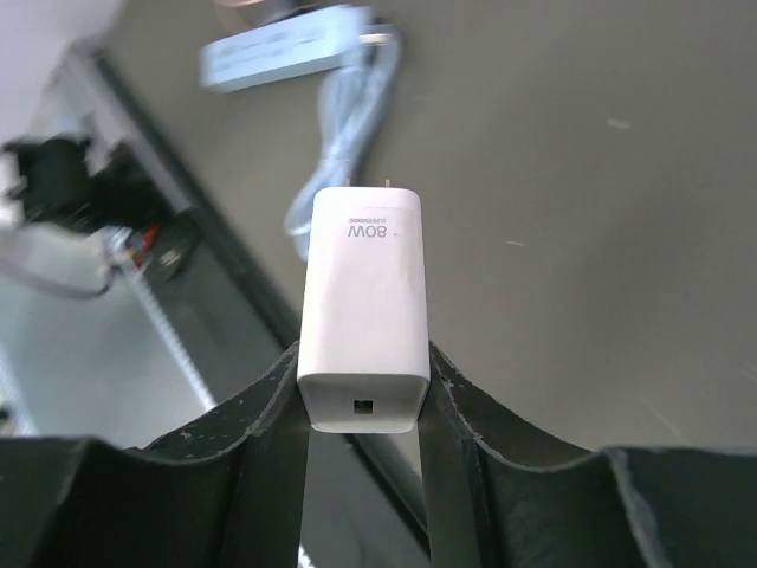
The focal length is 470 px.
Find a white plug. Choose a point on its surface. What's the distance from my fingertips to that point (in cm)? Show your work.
Where the fingertips would meet: pixel (366, 351), depth ≈ 14.9 cm
White plug: pixel (361, 290), depth ≈ 11.6 cm
Ahead = object depth - fingertip depth = 11.6 - 14.9 = -3.3 cm
Right of the fingertips ≈ -0.1 cm
Down from the fingertips ≈ -2.0 cm
Total distance = sqrt(ahead^2 + right^2 + down^2) = sqrt((-3.3)^2 + (-0.1)^2 + (-2.0)^2) = 3.9 cm
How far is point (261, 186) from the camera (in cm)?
48.0
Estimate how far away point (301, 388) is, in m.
0.11
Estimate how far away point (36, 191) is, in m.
0.43
